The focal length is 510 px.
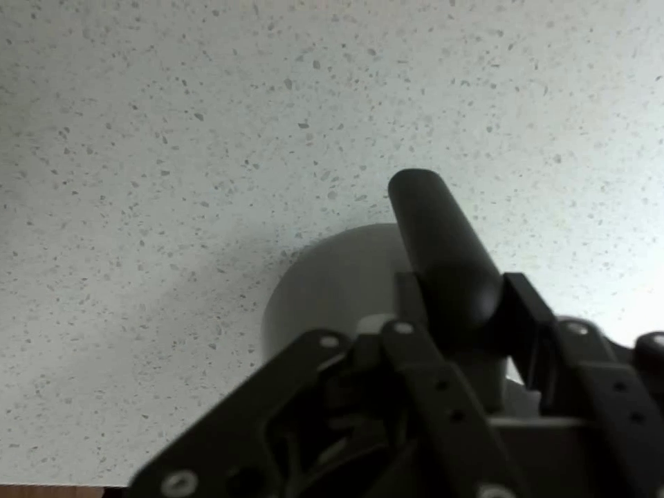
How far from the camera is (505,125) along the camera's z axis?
11.56 inches

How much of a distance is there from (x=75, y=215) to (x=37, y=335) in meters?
0.08

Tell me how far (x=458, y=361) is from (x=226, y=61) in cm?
20.5

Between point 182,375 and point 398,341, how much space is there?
25.1 centimetres

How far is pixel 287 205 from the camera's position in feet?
0.99

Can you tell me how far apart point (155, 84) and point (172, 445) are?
234 millimetres

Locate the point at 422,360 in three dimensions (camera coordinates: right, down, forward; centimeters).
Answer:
(1.9, 2.4, 10.6)

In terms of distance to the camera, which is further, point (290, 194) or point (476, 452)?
point (290, 194)

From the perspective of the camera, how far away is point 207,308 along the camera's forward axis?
322mm

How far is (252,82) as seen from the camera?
27.9cm

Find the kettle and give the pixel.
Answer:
(326, 283)

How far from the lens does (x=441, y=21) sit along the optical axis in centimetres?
27.3

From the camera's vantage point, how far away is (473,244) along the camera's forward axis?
6.62 inches

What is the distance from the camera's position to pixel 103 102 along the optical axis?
0.919 ft

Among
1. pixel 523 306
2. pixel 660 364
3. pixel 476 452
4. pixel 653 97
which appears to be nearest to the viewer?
pixel 476 452

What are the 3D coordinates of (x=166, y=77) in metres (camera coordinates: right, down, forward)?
(-0.088, -0.091, 0.277)

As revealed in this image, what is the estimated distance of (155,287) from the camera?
1.036ft

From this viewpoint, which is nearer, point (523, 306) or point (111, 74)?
point (523, 306)
